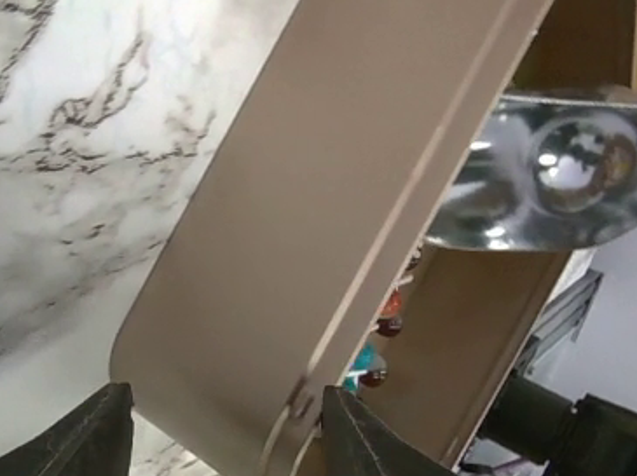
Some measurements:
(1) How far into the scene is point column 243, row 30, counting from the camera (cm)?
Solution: 17.2
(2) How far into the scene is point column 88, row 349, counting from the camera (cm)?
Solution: 16.7
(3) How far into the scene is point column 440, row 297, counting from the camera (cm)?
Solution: 33.7
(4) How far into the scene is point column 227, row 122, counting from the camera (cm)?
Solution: 18.1
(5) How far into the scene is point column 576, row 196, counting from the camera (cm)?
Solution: 23.8
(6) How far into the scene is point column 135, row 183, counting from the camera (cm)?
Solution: 16.1
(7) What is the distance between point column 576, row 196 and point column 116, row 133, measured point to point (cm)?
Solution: 15.7
